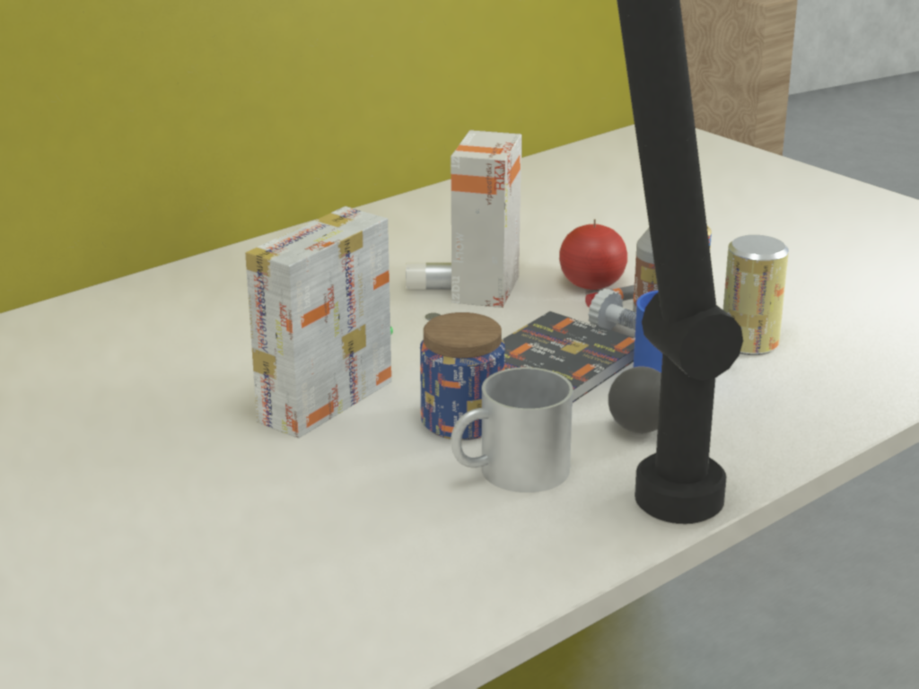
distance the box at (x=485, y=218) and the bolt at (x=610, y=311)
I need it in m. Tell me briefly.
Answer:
roughly 0.2 meters
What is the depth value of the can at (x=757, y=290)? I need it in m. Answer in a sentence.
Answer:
It's about 1.7 meters away.
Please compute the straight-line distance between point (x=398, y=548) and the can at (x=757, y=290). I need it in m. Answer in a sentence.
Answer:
The distance is about 0.5 meters.
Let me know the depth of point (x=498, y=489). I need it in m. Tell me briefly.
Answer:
About 1.5 meters from the camera.
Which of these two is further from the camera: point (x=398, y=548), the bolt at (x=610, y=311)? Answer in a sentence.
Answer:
The bolt at (x=610, y=311) is more distant.
